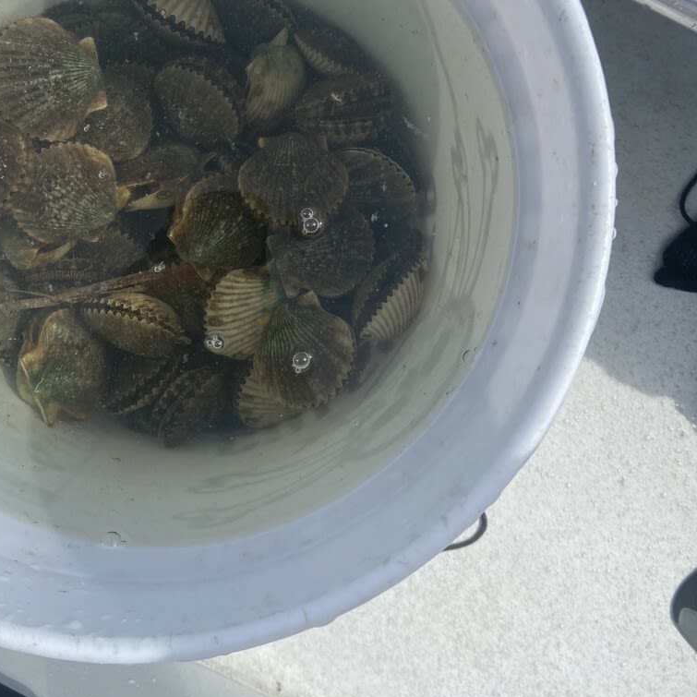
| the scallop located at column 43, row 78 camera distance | 545 millimetres. |
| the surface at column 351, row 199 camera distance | 563 millimetres. |
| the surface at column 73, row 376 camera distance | 528 millimetres. |
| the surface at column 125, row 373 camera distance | 545 millimetres. |
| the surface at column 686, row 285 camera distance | 685 millimetres. |
